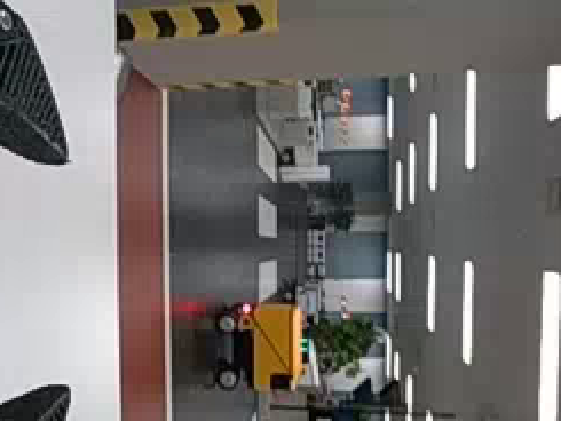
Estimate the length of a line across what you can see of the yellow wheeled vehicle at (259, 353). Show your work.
Physical span ≈ 73.0 cm
Edge pixels: (259, 305), (259, 390)
Span in pixels = 390 − 305 = 85 px
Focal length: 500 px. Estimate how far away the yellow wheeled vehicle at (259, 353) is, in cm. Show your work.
Distance = focal length × physical span / span in pixels = 500 × 73.0 / 85 = 429.4 cm
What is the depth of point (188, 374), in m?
3.854
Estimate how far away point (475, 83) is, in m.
6.014
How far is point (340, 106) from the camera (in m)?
12.543
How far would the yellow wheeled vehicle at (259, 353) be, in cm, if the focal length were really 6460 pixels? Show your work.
Distance = focal length × physical span / span in pixels = 6460 × 73.0 / 85 = 5548.0 cm
